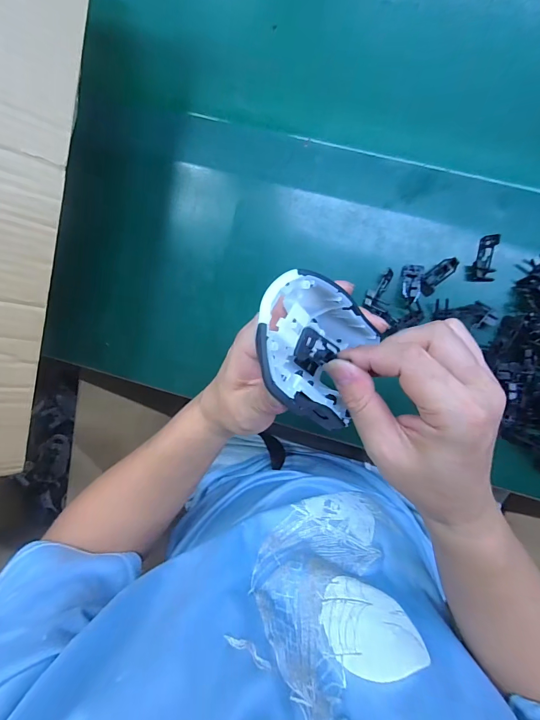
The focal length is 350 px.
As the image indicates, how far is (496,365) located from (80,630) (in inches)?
15.95

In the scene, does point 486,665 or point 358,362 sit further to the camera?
point 486,665

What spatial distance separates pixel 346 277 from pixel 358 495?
0.764 feet

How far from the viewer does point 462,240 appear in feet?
1.175

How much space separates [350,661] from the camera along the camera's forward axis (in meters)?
0.230

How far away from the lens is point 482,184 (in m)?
0.357

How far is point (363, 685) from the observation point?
21.7 centimetres

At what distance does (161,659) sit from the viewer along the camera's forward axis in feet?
0.656

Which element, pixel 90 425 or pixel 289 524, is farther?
pixel 90 425

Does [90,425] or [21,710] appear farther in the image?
[90,425]

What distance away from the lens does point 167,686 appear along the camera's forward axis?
18.9 centimetres

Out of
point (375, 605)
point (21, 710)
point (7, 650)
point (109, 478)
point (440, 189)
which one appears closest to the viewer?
point (21, 710)

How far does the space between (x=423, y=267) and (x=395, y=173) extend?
10.0 cm

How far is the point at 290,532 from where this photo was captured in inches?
13.11

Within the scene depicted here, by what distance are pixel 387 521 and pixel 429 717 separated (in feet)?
0.531

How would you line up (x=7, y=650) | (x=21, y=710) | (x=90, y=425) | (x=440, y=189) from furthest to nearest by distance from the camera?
(x=90, y=425)
(x=440, y=189)
(x=7, y=650)
(x=21, y=710)

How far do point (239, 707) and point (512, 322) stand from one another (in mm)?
380

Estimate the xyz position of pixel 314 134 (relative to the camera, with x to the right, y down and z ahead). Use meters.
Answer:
(0.048, -0.241, 0.372)

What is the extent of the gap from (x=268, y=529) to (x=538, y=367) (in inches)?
12.07

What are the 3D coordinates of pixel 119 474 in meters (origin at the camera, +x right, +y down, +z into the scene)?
(-0.138, 0.105, 0.319)

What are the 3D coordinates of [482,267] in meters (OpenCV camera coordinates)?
(0.209, -0.091, 0.343)

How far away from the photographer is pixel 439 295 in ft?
1.167

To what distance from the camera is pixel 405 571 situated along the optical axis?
331 millimetres
